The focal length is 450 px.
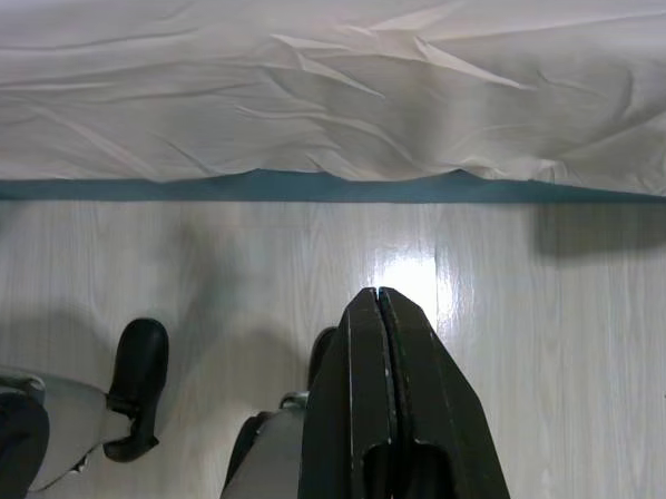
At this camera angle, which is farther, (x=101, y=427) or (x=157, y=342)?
(x=157, y=342)

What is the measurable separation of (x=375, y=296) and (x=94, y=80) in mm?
267

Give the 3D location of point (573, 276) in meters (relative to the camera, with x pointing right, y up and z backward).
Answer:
(0.363, -0.041, -0.675)

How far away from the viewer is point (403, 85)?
27.6 cm

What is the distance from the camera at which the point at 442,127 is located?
0.317m

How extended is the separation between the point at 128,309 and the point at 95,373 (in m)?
0.103

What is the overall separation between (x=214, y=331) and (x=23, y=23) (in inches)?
18.95

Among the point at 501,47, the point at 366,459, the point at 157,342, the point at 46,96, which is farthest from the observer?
the point at 157,342

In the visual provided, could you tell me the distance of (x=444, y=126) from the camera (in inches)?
12.42

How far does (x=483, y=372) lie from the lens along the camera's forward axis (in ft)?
2.165

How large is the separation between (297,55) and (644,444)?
743 mm

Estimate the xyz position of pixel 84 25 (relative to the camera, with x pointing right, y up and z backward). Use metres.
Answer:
(-0.135, 0.122, -0.244)

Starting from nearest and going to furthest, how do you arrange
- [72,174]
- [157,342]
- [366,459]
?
[366,459], [72,174], [157,342]

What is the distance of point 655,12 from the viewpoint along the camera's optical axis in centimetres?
23.4

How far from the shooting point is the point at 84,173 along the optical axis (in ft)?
1.382

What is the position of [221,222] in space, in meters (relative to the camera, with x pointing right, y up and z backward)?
(-0.165, 0.041, -0.672)

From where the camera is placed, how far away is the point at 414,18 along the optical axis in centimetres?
23.5

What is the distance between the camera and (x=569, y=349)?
26.28 inches

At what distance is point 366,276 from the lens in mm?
663

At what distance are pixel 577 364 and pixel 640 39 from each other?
0.547 meters

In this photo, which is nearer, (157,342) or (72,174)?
(72,174)

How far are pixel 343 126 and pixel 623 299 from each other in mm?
574

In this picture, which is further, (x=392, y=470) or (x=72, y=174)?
(x=72, y=174)
